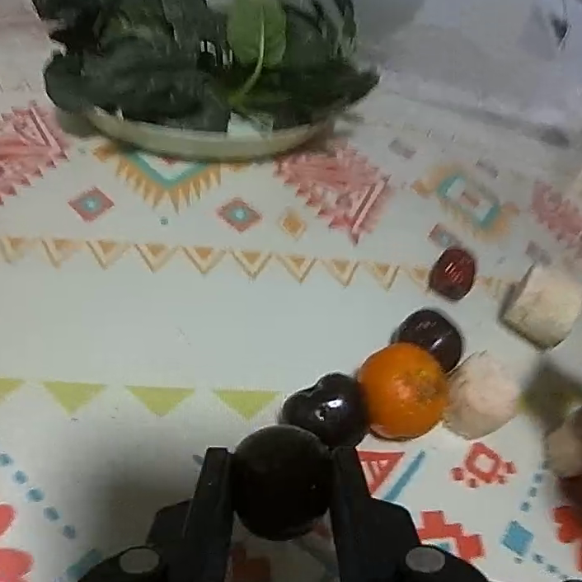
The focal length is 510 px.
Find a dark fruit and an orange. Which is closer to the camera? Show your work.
Dark fruit: pixel (279, 466), depth ≈ 11.1 cm
Orange: pixel (403, 384), depth ≈ 16.4 cm
Compare the depths: 11.1 < 16.4
Answer: dark fruit
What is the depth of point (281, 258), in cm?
22.6
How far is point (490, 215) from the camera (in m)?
0.295
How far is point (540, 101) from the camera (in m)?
0.379
